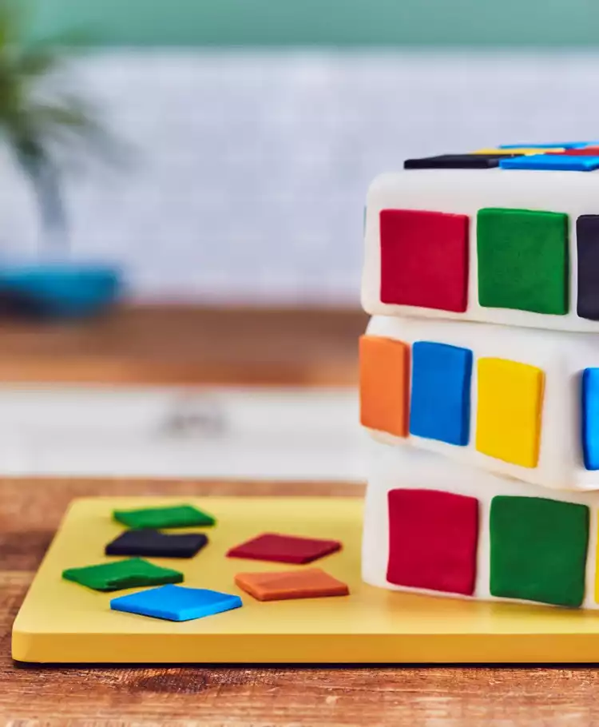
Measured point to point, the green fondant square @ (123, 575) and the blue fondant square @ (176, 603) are 43 mm apart.
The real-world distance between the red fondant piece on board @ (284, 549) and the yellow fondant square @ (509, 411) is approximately 138 mm.
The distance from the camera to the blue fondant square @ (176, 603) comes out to 760 mm.
